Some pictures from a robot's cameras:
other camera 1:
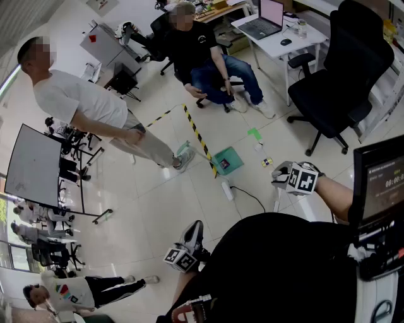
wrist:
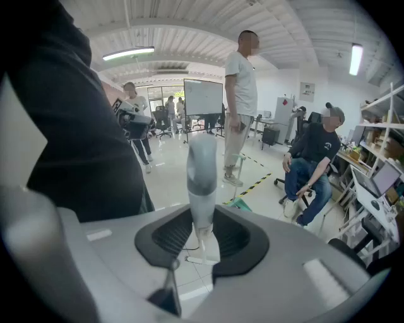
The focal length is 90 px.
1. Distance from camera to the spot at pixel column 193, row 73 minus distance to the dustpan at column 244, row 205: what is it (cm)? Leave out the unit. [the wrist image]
292
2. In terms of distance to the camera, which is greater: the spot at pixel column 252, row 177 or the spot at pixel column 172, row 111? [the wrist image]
spot at pixel column 172, row 111
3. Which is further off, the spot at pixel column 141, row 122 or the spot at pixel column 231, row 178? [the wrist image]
spot at pixel column 231, row 178
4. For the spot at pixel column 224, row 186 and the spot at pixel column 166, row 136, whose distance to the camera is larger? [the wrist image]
spot at pixel column 166, row 136
